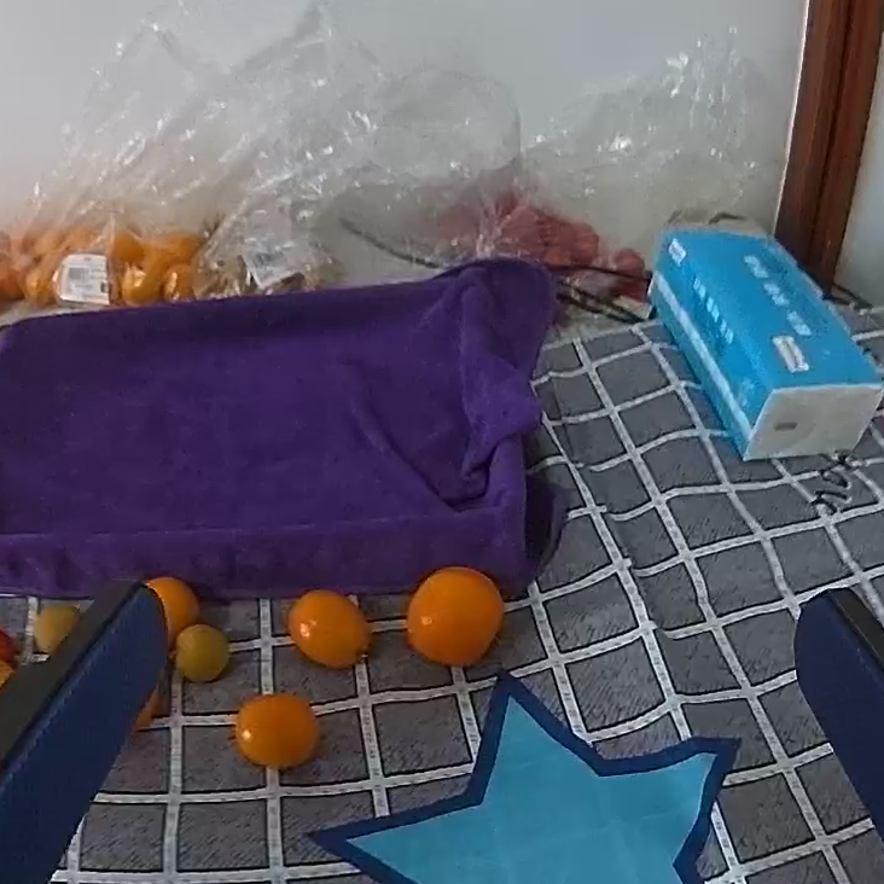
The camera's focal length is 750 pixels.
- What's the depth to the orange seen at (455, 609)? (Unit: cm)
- 29.3cm
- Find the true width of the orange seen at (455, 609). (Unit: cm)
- 3.9cm
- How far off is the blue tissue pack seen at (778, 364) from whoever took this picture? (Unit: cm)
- 36.9cm
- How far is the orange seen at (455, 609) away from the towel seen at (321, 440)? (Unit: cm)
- 15.4cm
